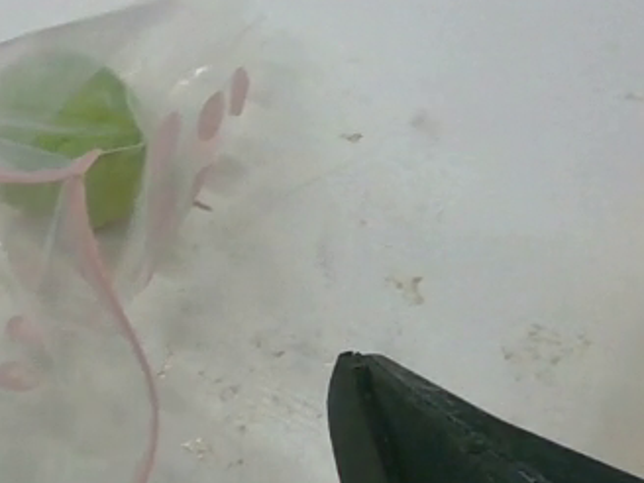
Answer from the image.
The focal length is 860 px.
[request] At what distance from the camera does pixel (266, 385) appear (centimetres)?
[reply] 44.2 cm.
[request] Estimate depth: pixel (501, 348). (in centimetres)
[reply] 43.8 cm.
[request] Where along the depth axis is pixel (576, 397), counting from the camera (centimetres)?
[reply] 42.5 cm.
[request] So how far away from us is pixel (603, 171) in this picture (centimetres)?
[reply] 47.2 cm.
